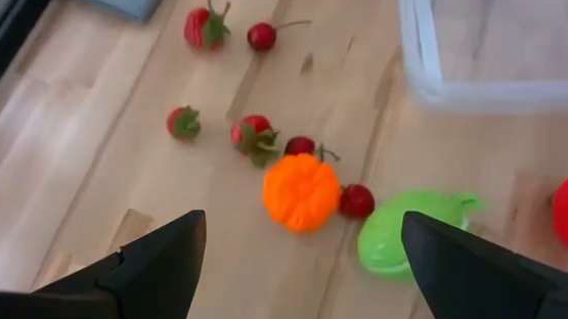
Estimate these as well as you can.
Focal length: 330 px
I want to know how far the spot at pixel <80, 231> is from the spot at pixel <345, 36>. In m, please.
0.27 meters.

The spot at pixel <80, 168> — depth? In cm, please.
27 centimeters.

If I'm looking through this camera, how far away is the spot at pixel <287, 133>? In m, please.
0.26 meters.

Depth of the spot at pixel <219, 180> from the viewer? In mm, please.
258 millimeters.

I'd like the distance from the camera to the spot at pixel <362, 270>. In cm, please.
23 centimeters.

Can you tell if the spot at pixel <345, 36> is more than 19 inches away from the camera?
No.

